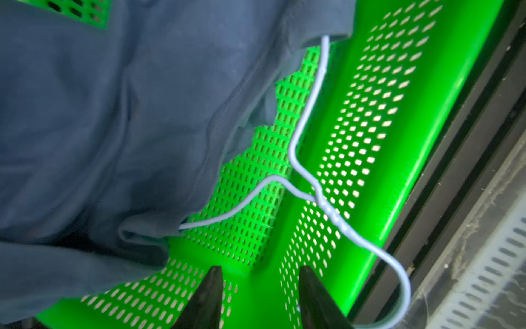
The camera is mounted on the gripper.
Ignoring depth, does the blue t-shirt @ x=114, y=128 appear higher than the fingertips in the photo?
Yes.
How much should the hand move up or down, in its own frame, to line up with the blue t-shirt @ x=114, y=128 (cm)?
The up/down move of the end effector in its own frame that lines it up with the blue t-shirt @ x=114, y=128 is 5.1 cm up.
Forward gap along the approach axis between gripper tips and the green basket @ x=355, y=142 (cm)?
6.2 cm in the pointing direction.
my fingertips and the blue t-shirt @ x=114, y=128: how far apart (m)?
I'd put it at 0.139 m.
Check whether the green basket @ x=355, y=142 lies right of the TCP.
Yes
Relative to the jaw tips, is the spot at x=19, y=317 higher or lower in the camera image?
The spot at x=19, y=317 is lower in the camera image.
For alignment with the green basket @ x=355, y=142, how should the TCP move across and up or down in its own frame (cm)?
Move 6.8 cm to the right and 4.4 cm up.
